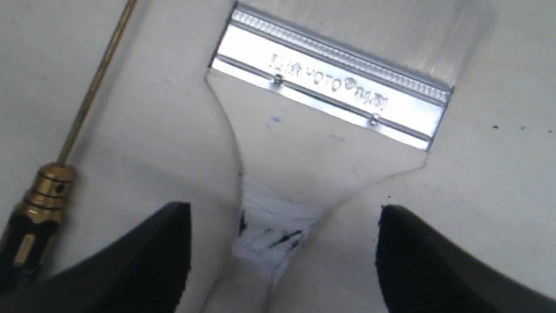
How far does the TCP still need to travel forward to reach the level of the screwdriver near (47, 182), in millimeters? Number only. 30
Tell me whether the screwdriver near (47, 182) is left or right of the end effector. left
Homework: in the wrist camera image, how far above or below the gripper axis is the screwdriver near (47, 182), in millimeters? up: 2
